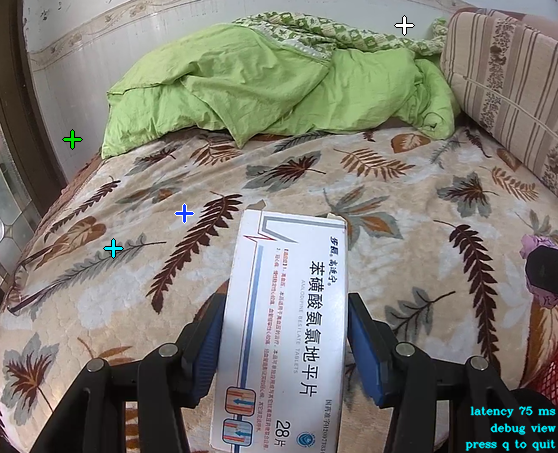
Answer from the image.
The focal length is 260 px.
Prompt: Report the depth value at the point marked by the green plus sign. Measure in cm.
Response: Approximately 83.2 centimetres.

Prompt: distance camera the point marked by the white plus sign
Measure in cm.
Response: Approximately 76.2 centimetres.

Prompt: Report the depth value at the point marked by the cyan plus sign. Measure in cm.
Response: Approximately 35.0 centimetres.

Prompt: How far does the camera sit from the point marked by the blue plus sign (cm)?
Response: Approximately 40.5 centimetres.

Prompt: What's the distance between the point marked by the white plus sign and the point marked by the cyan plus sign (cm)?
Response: Approximately 125.3 centimetres.

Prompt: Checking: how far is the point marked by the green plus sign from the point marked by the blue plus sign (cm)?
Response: Approximately 94.3 centimetres.

